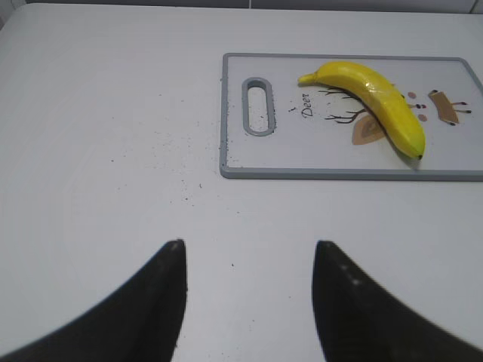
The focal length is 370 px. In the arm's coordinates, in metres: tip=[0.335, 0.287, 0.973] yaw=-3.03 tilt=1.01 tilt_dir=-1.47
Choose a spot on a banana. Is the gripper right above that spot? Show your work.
Banana: at (356, 78)
Spot straight below the gripper: below the picture
Error right in the picture ~ 0.142 m
Error up in the picture ~ 0.335 m
Picture right, in the arm's axes = (cos(yaw), sin(yaw)) = (cos(-3.03), sin(-3.03)) = (-0.994, -0.111)
Picture up, in the arm's axes = (-sin(yaw), cos(yaw)) = (0.111, -0.994)
Move = error right * picture right + error up * picture up = 0.142 * (-0.994, -0.111) + 0.335 * (0.111, -0.994) = (-0.104, -0.349) m
Goal = tip + move = (0.335, 0.287) + (-0.104, -0.349) = (0.231, -0.062) m
Length of the move = sqrt((-0.104)**2 + (-0.349)**2) = 0.364 m
Lined up (within 0.02 m)? 0.364 >= 0.02, so no
